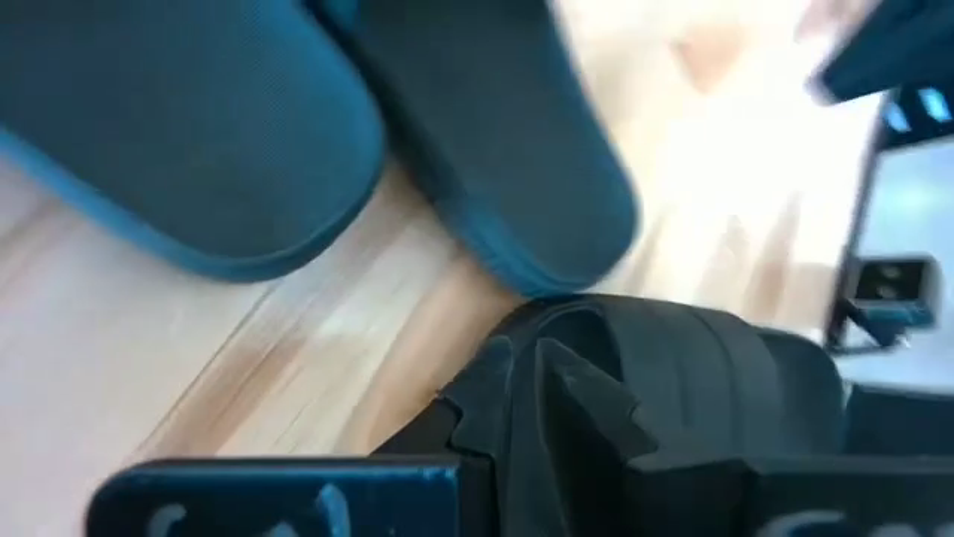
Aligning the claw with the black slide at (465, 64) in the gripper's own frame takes 1.6 centimeters to the left and 6.7 centimeters up.
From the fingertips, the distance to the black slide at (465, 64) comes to 12.0 centimeters.
